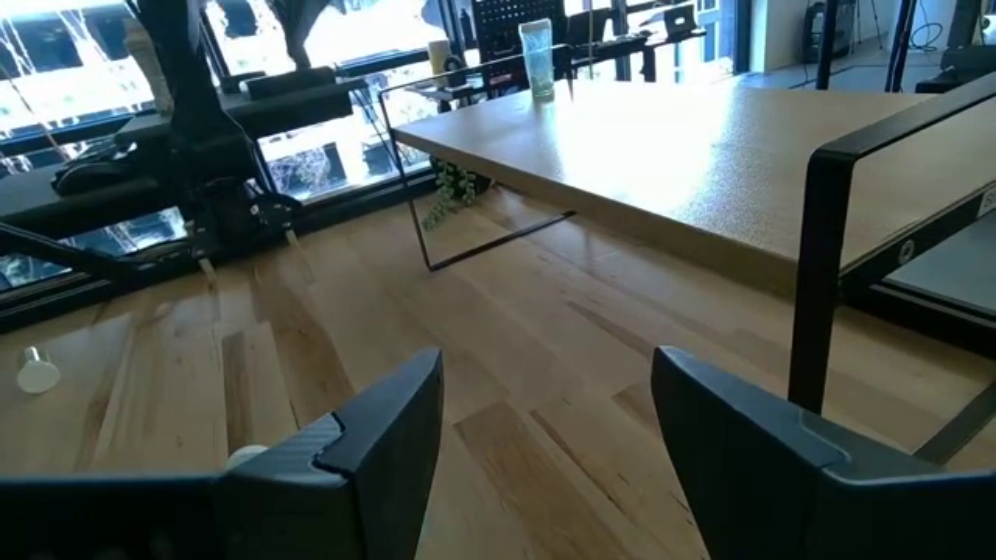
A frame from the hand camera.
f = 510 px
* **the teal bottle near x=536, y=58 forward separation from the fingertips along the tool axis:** 15.6 inches
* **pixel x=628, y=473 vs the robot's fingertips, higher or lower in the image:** lower
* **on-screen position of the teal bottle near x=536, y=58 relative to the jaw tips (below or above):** above
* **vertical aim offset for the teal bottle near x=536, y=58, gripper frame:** 3.3 inches up
